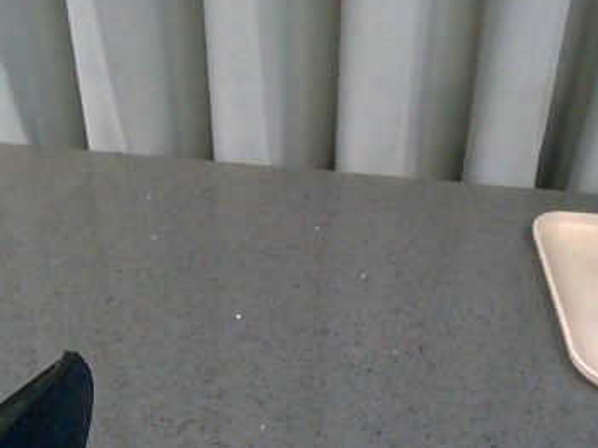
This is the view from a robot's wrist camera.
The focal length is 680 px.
Prompt: Need depth of point (271, 29) from the camera.
[A] 1.04 metres [B] 0.62 metres
Response: [B] 0.62 metres

Prompt: What's the distance from my viewpoint to point (11, 435)?
[A] 0.02 metres [B] 0.08 metres [C] 0.04 metres
Response: [B] 0.08 metres

Prompt: Say whether point (416, 246) sits closer to the lens than point (554, 189) does.
[A] Yes [B] No
Response: [A] Yes

Prompt: Is the separation between point (273, 237) and the camera under 0.7 metres?
[A] No [B] Yes
Response: [B] Yes

Prompt: Compute the norm of the vector from point (557, 94) to point (271, 29).
[A] 0.15 metres [B] 0.28 metres
Response: [B] 0.28 metres

Prompt: Estimate, in the real 3D scene, the distance from point (416, 246) to point (11, 435).
[A] 0.78 metres [B] 0.52 metres [C] 1.18 metres
Response: [B] 0.52 metres

